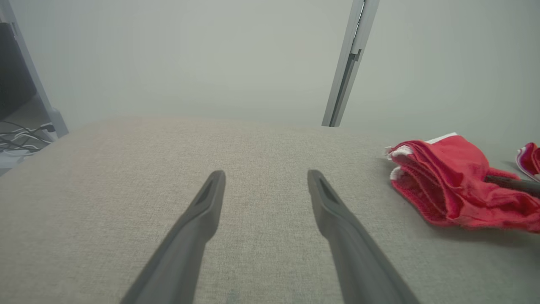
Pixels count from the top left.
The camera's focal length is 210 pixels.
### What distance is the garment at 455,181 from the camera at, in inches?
7.6 in

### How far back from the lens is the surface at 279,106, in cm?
70.1 cm

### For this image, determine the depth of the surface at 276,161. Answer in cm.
29.9 cm

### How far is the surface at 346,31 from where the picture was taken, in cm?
58.8 cm

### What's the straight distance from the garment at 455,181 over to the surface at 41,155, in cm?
50.8 cm

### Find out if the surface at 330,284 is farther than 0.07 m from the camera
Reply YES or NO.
YES

